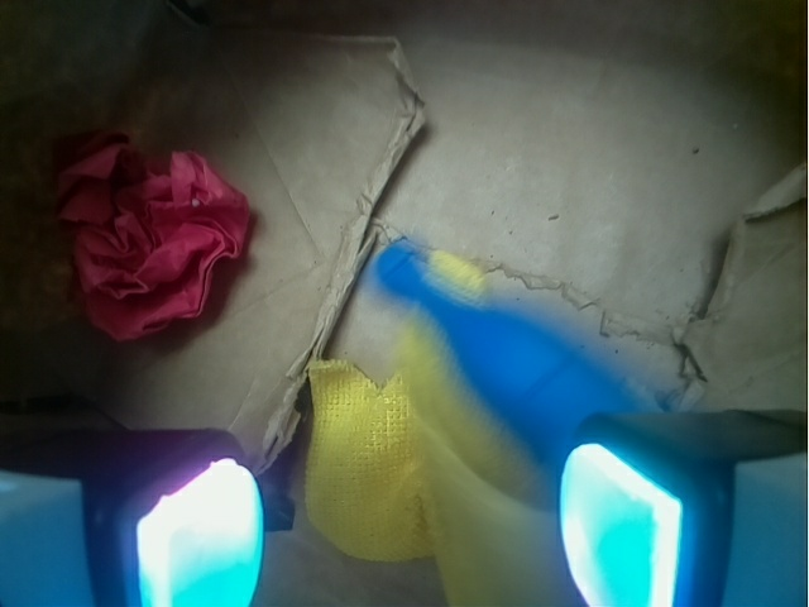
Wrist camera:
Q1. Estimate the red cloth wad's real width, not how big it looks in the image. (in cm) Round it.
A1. Around 5 centimeters.

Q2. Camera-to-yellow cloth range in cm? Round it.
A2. Around 12 centimeters.

